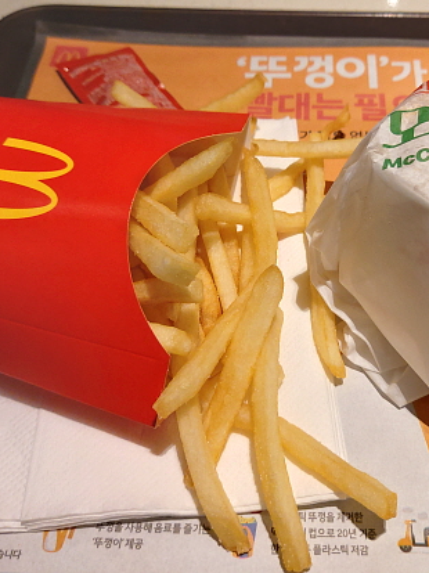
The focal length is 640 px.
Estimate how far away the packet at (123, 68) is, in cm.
29.5
